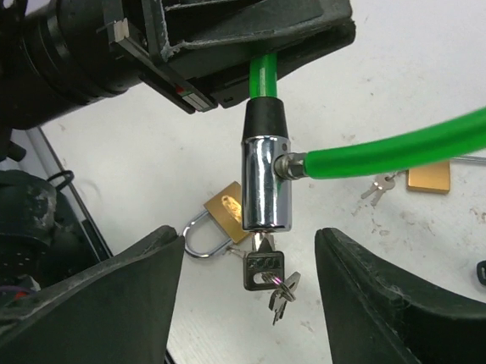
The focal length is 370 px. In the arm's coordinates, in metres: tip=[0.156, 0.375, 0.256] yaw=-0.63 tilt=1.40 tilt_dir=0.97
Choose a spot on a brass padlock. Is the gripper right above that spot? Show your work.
Brass padlock: at (223, 207)
Spot straight below the gripper: (247, 235)
Error right in the picture ~ -0.068 m
Error up in the picture ~ 0.140 m
Picture right, in the arm's axes = (cos(yaw), sin(yaw)) = (cos(-0.63), sin(-0.63)) = (0.808, -0.589)
Picture up, in the arm's axes = (-sin(yaw), cos(yaw)) = (0.589, 0.808)
Move = error right * picture right + error up * picture up = -0.068 * (0.808, -0.589) + 0.140 * (0.589, 0.808) = (0.028, 0.153) m
Target = tip + move = (0.156, 0.375) + (0.028, 0.153) = (0.184, 0.528) m
Distance to move = sqrt(0.028**2 + 0.153**2) = 0.156 m
Lined up (within 0.02 m)? 0.156 >= 0.02, so no
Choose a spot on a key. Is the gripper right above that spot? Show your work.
Key: at (382, 184)
Spot straight below the gripper: (247, 235)
Error right in the picture ~ 0.122 m
Error up in the picture ~ 0.163 m
Picture right, in the arm's axes = (cos(yaw), sin(yaw)) = (cos(-0.63), sin(-0.63)) = (0.808, -0.589)
Picture up, in the arm's axes = (-sin(yaw), cos(yaw)) = (0.589, 0.808)
Move = error right * picture right + error up * picture up = 0.122 * (0.808, -0.589) + 0.163 * (0.589, 0.808) = (0.195, 0.060) m
Target = tip + move = (0.156, 0.375) + (0.195, 0.060) = (0.351, 0.435) m
Distance to move = sqrt(0.195**2 + 0.060**2) = 0.204 m
Lined up (within 0.02 m)? 0.204 >= 0.02, so no
